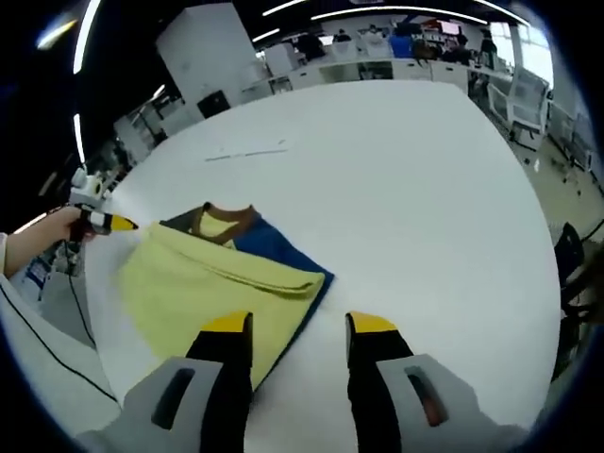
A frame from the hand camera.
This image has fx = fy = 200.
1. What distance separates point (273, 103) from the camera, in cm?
Maybe 73.4 centimetres.
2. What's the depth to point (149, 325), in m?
0.197 metres, roughly.
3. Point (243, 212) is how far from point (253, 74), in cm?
259.5 centimetres
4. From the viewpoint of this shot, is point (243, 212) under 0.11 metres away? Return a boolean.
false
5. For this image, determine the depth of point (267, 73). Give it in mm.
I'd say 1970 millimetres.
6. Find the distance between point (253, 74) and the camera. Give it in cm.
It's 194.3 centimetres away.
